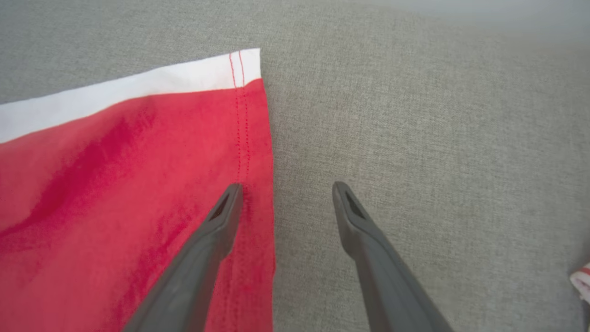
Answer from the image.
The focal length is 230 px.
Along the viewing direction, how far away is point 460,123, in inches? Reply in plain English.
Roughly 5.0 in.
What's the camera's distance to point 535,315, in inches? Reply in plain English.
4.1 in.
Camera distance of point 472,201, in inches? Reply in plain English.
About 4.6 in.
Estimate how far from the lens point 315,310 is. Give it in inches. Reply in plain English.
Maybe 4.3 in.
Which is the more faraway one, point 438,42 or point 502,173? Reply in plain English.
Point 438,42, by depth.
Estimate the camera's range to point 312,131. Give it in inches. Reply in plain English.
It's about 5.1 in away.
Work out how far point 535,315 is from point 502,173. Give it in inches. Reply in plain English.
That's roughly 2.9 in.
